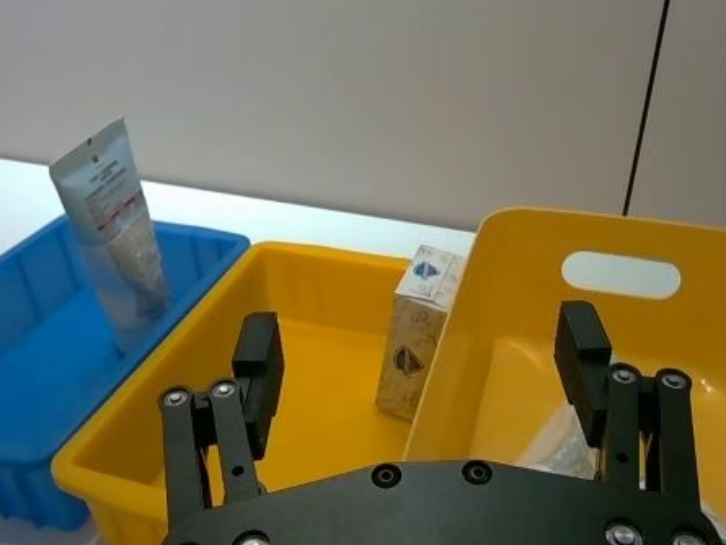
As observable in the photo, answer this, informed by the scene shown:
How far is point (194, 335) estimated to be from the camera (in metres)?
0.417

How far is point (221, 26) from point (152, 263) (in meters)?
0.298

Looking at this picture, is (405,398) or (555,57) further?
(555,57)

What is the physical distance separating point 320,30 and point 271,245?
0.776ft

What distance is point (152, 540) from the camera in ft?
1.073

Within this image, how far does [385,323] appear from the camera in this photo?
0.498 metres

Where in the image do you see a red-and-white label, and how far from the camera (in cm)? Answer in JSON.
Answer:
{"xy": [113, 211], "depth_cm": 42.3}

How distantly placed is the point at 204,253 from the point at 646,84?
38.8cm

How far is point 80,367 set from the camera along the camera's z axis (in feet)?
1.579

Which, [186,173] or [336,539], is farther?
[186,173]

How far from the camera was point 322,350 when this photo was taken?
496 millimetres

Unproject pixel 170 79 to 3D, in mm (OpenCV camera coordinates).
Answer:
(-206, -208, 693)

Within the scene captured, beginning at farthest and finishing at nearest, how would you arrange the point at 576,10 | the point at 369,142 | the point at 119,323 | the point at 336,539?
the point at 369,142 > the point at 576,10 > the point at 119,323 > the point at 336,539

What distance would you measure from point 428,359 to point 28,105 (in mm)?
637

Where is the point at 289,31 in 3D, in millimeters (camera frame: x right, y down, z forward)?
(-70, -232, 617)

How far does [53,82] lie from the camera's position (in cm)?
74.7

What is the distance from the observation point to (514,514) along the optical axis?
4.38 inches

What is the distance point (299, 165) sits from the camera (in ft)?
2.281
